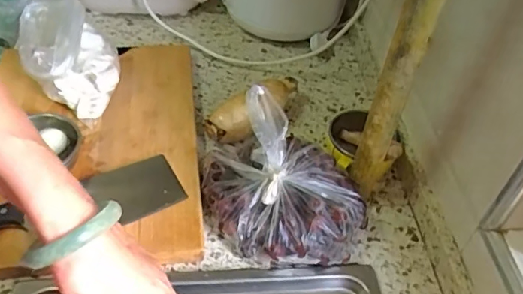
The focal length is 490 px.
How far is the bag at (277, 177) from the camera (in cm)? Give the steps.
Endpoints: (245, 101), (365, 227)
Physical size ≈ 20.2 cm
Apparent size = √((365 - 245)² + (227 - 101)²) = 174 px
Distance from the camera = focal length · physical size / apparent size = 490 · 20.2 / 174 = 56.9 cm
